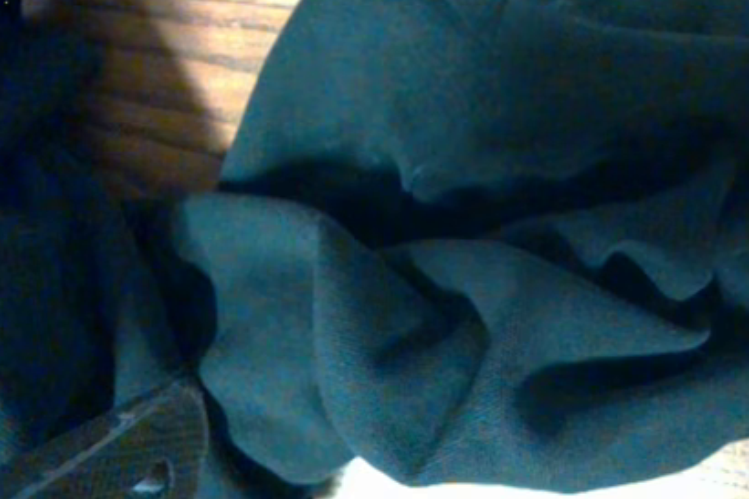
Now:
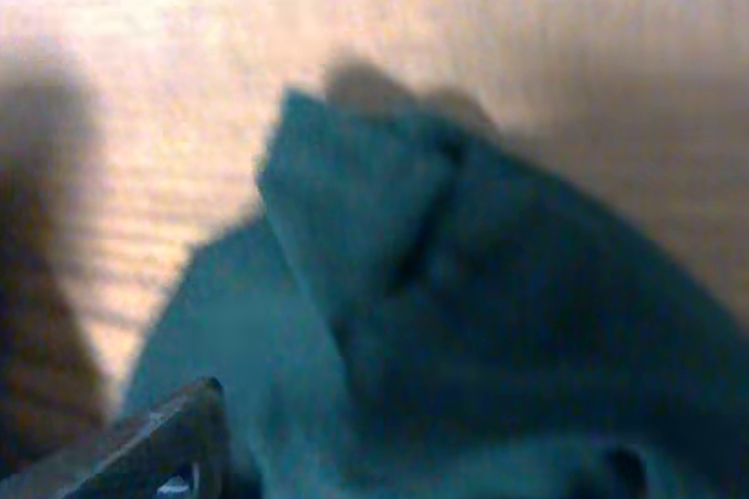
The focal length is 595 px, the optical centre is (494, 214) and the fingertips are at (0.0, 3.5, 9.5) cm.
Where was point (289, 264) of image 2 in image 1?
out of view
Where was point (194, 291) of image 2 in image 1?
[318, 4]
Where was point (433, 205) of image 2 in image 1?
out of view
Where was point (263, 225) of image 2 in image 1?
out of view
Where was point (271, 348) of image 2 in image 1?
[399, 56]
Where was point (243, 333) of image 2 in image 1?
[369, 46]
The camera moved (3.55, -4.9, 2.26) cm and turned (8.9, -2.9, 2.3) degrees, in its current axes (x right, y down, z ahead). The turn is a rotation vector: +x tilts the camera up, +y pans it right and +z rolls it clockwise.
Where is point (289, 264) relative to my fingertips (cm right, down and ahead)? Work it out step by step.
Same point in image 1: out of view, so can't triangulate
Depth ~ 13.8 cm
Right of the camera = (x - centre x) * depth / focal length = (289 - 494) * 13.8 / 595 = -4.8 cm
Down from the camera = (y - centre y) * depth / focal length = (264 - 214) * 13.8 / 595 = 1.2 cm
From the fingertips = (right, down, depth) - fingertips = (-4.8, 1.2, 13.8) - (0.0, 3.5, 9.5) = (-4.8, -2.3, 4.3) cm
Is that point where the fingertips would close? no
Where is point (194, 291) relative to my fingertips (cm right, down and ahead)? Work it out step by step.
Same point in image 1: (318, 4)
Lens distortion: small
Corrected for the turn = (318, 4) rotated by (-8.9, 2.9, -2.3) degrees = (351, 112)
Disparity in y = 112 - 291 = -179 px
Pixels from centre = 112 - 214 = -102 px
Depth = (focal length * move down - pixels from centre * move ahead) / disparity = (595 * (-4.9) - (-102) * 2.26) / (-179) = (-2915.5 - (-230.52)) / (-179) = -2684.98 / (-179) = 15.0 cm
Right of the camera = (x - centre x) * depth / focal length = (194 - 494) * 15.0 / 595 = -7.6 cm
Down from the camera = (y - centre y) * depth / focal length = (291 - 214) * 15.0 / 595 = 1.9 cm
From the fingertips = (right, down, depth) - fingertips = (-7.6, 1.9, 15.0) - (0.0, 3.5, 9.5) = (-7.6, -1.6, 5.5) cm
Is that point where the fingertips would close? no
